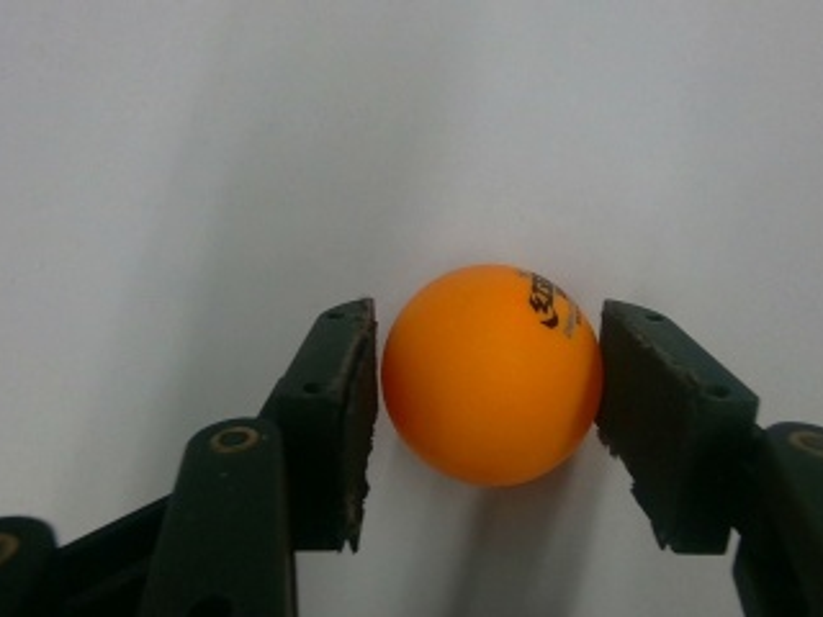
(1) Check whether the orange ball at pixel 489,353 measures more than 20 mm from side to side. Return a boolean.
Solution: true
